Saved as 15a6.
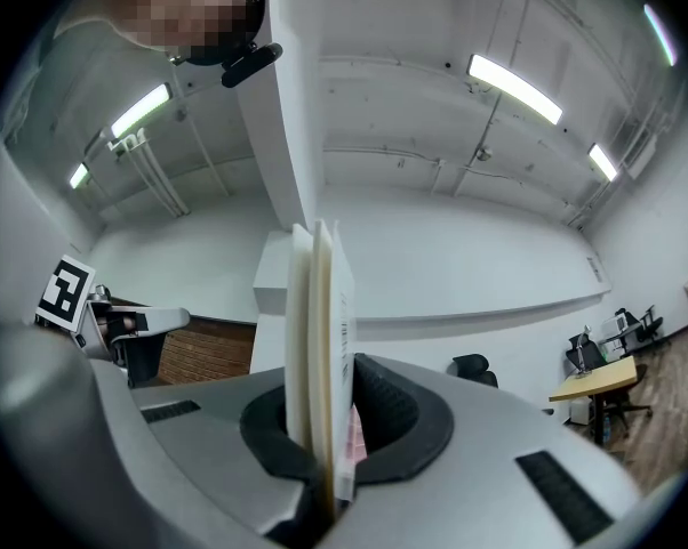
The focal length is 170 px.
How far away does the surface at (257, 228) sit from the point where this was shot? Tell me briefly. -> 1.73 meters from the camera.
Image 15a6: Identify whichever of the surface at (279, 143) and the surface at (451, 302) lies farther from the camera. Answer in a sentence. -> The surface at (451, 302), it's more distant.
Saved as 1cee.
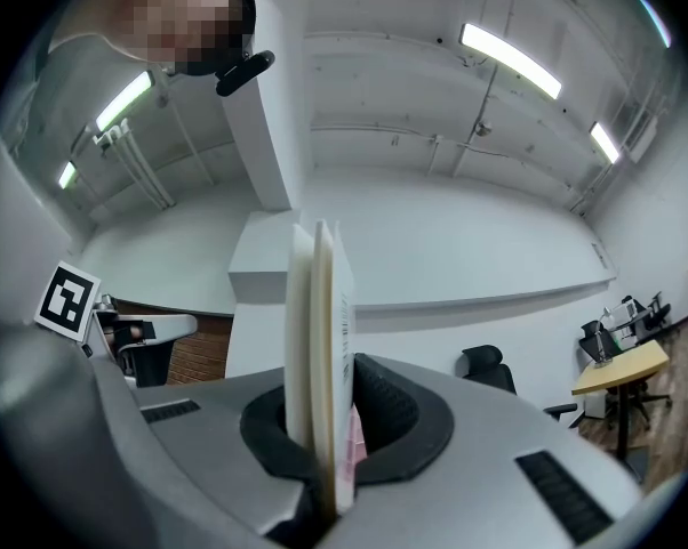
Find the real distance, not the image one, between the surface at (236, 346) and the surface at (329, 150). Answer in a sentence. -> I get 2.03 meters.
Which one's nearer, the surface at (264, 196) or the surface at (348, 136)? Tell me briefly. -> The surface at (264, 196), by the look of it.
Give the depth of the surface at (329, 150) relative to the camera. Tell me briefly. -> 1.67 meters, roughly.
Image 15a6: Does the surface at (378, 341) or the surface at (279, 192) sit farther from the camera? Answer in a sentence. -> The more distant is the surface at (378, 341).
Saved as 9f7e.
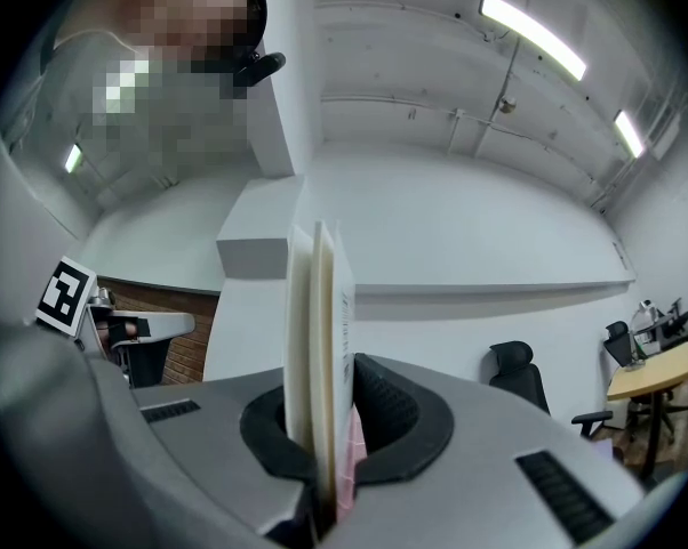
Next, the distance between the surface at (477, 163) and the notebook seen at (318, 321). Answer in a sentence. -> It's about 2.39 meters.
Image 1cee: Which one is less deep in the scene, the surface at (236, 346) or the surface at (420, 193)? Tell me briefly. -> The surface at (236, 346), by the look of it.
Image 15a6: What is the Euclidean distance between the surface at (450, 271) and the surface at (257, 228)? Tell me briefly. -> approx 1.99 meters
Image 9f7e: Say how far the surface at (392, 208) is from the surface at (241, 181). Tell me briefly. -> Looks like 1.42 meters.
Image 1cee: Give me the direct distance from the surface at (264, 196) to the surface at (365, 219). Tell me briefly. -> Around 0.80 meters.
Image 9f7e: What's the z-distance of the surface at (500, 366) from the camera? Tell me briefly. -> Estimated at 0.65 meters.
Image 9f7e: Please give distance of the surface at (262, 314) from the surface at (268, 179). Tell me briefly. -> ~0.86 meters
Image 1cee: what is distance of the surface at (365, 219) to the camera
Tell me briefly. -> 1.40 meters.
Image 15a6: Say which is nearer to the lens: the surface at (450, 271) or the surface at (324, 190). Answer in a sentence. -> The nearer one is the surface at (450, 271).
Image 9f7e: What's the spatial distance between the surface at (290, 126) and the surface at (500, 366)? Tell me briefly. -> Roughly 1.81 meters in a straight line.
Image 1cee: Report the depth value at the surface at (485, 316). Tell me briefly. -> Somewhere near 1.11 meters.
